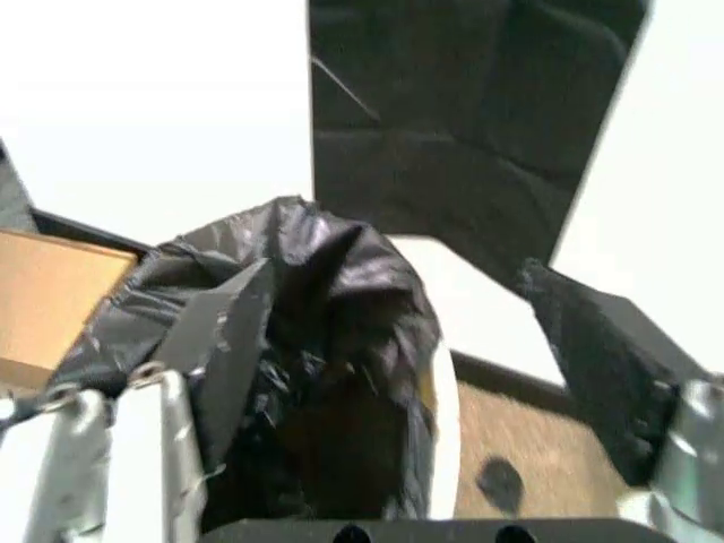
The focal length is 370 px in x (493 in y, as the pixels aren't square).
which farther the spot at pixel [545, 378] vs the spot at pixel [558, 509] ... spot at pixel [545, 378]
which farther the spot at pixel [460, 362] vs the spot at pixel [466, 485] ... spot at pixel [460, 362]
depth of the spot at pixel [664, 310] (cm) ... 52.0
